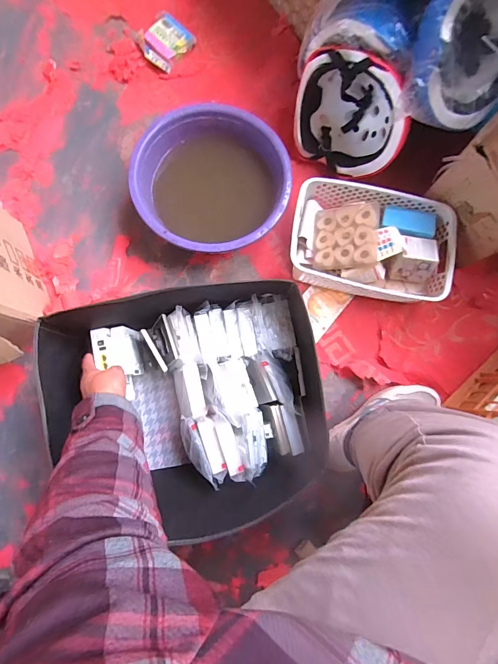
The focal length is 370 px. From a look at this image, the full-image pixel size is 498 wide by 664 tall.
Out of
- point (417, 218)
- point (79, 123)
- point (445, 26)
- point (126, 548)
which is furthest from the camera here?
point (79, 123)

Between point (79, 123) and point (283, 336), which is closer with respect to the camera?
point (283, 336)

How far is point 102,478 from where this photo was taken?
1.150 feet

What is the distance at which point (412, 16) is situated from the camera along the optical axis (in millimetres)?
617

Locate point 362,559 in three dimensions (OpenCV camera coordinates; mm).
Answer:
(89, 178, 287)

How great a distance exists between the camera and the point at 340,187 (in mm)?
715

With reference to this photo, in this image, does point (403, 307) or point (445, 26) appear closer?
point (445, 26)

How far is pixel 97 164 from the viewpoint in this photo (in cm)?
79.1

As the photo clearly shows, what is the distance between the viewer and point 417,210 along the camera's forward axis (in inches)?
27.72

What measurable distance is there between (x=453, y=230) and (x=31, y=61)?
3.212ft

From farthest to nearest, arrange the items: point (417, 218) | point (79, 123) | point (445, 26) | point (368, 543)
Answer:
point (79, 123) > point (417, 218) > point (445, 26) > point (368, 543)

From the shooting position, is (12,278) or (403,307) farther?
(403,307)

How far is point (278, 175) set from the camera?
0.704m

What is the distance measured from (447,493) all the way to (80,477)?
31.3 cm

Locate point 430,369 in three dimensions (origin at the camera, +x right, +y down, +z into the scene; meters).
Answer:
(0.366, 0.075, 0.736)

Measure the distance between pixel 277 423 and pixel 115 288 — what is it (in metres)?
0.419

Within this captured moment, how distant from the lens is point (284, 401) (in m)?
0.630

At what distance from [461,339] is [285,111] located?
0.630 metres

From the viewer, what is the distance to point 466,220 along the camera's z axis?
0.678 metres

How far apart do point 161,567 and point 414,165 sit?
0.883 metres

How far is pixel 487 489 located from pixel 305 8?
0.956m

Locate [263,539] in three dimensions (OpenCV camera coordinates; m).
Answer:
(0.027, 0.380, 0.669)

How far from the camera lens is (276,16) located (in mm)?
846
